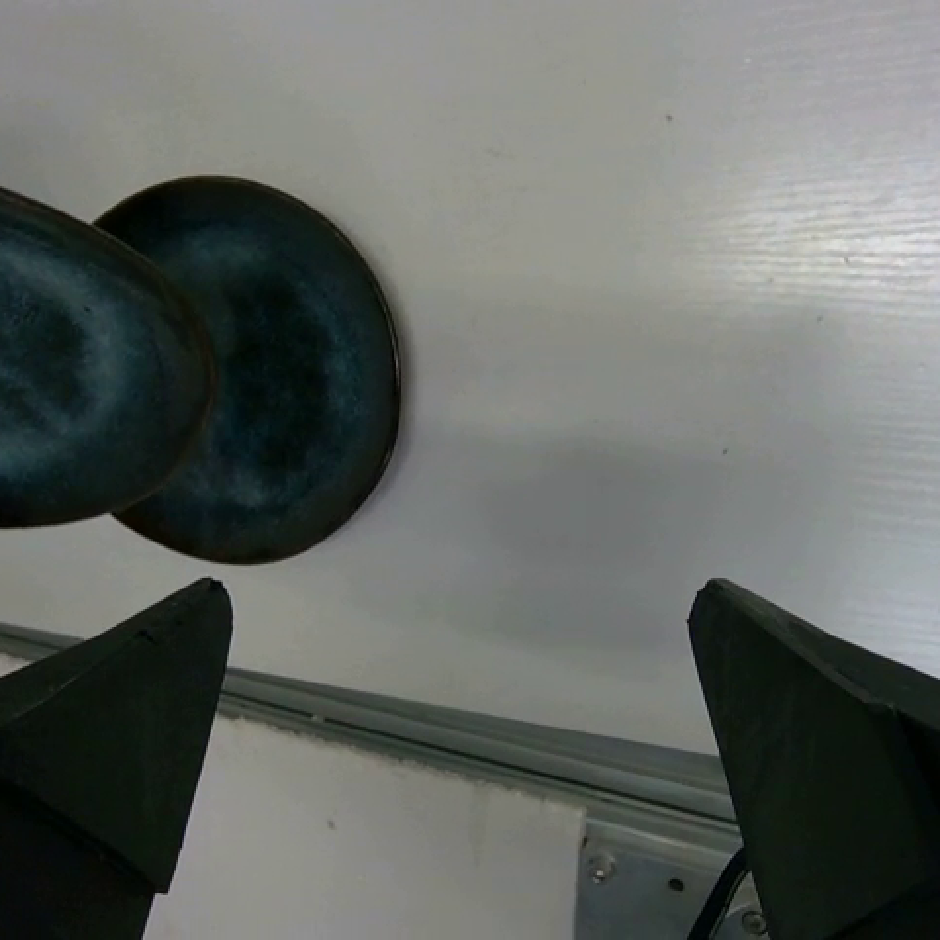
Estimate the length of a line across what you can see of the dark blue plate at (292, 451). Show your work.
Real size ≈ 16.0 cm
Opposite edges: (239, 181), (267, 561)
Size in pixels = √((267 − 239)² + (561 − 181)²) = 381 px
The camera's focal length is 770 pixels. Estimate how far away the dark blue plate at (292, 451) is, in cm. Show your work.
Distance = focal length × real size / size in pixels = 770 × 16.0 / 381 = 32.3 cm
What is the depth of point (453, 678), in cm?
33.9
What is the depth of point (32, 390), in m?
0.244
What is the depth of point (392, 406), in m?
0.303
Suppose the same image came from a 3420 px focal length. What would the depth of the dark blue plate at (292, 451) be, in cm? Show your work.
Distance = focal length × real size / size in pixels = 3420 × 16.0 / 381 = 143.6 cm
